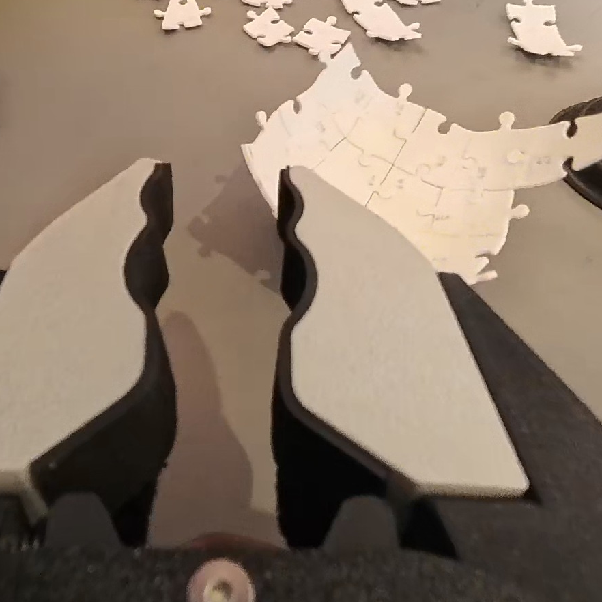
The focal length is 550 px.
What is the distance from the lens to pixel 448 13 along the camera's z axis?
1.108ft

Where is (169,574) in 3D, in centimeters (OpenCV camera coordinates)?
(-1.3, 2.4, 5.4)

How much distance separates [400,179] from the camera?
23.2cm

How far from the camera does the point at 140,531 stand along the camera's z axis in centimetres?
16.6

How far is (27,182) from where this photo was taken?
23.1cm

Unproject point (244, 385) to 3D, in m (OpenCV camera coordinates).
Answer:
(-0.021, 0.026, 0.193)

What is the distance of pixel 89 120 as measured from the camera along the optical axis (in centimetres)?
25.6

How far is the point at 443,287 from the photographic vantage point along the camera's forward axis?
0.095m

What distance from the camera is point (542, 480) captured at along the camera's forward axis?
0.234 feet

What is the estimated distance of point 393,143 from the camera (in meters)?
0.234

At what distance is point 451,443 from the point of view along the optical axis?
0.240 ft
